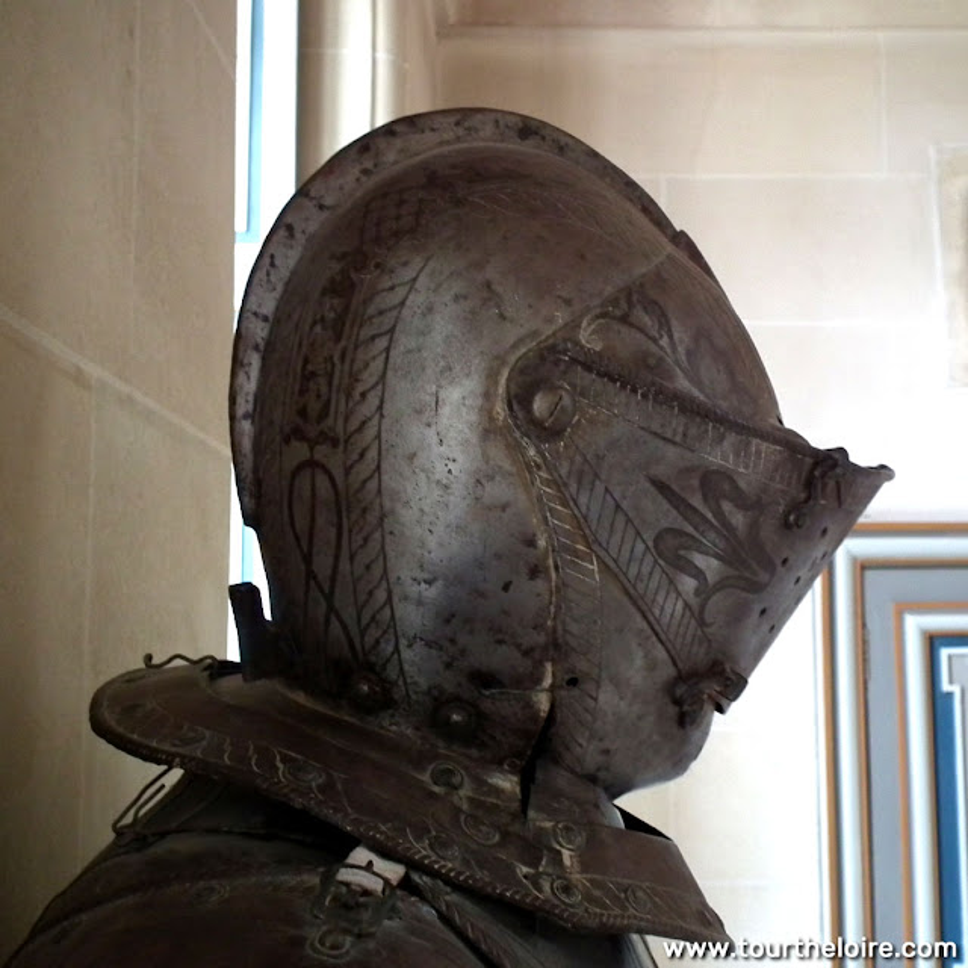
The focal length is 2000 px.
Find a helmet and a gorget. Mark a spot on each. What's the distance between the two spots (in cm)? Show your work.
Helmet: at (493, 510), depth ≈ 86.9 cm
Gorget: at (413, 800), depth ≈ 83.4 cm
Gap in the image plane ≈ 12.5 cm
Depth gap = 86.9 − 83.4 = 3.5 cm
Distance = √(gap in the image plane² + depth gap²) = √(12.5² + 3.5²) = 13.0 cm
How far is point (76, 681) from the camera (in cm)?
98.3
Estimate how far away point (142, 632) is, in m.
1.101
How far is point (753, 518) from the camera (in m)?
0.922
